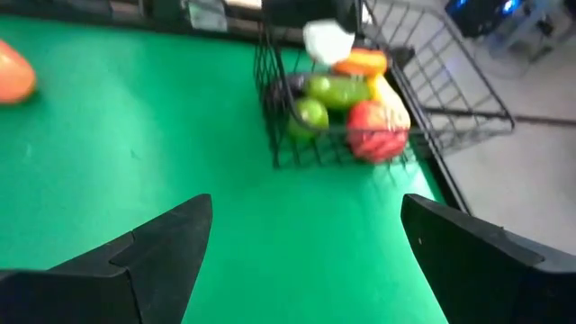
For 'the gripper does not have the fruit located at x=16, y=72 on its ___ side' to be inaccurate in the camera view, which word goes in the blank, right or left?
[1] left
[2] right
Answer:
[1] left
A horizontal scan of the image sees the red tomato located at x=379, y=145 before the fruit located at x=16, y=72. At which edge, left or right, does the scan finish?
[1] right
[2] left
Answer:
[2] left
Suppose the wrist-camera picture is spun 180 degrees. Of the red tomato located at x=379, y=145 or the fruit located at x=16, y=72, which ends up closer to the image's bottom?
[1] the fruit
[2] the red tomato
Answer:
[1] the fruit
